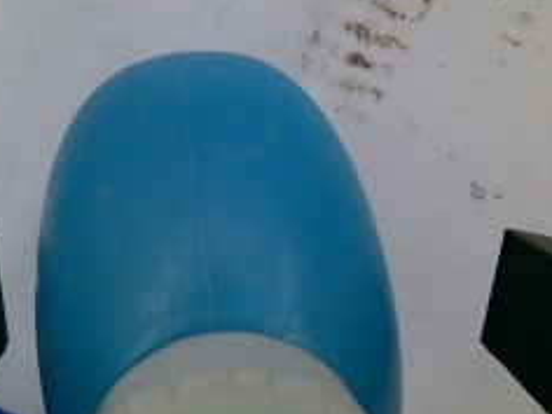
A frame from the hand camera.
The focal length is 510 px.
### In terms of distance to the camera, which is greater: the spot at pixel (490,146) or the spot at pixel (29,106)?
the spot at pixel (490,146)

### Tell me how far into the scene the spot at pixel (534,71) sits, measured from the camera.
24.1 cm

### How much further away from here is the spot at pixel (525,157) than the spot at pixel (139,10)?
3.6 cm

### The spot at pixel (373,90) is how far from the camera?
23.1 cm

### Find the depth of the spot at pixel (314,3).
22.2 cm

